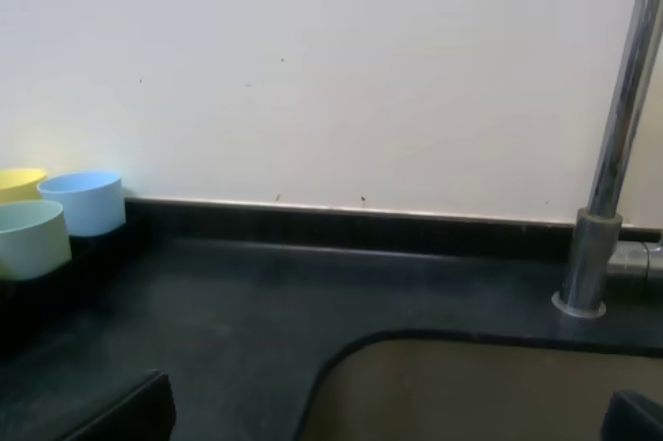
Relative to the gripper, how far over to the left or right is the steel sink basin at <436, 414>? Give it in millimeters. right: 39 millimeters
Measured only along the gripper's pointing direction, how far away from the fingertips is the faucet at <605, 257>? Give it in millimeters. about 270 millimeters
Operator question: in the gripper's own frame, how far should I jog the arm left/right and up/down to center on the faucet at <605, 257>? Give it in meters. right: 0.186 meters; down: 0.118 meters
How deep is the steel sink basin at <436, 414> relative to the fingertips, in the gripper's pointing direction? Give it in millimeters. about 203 millimeters
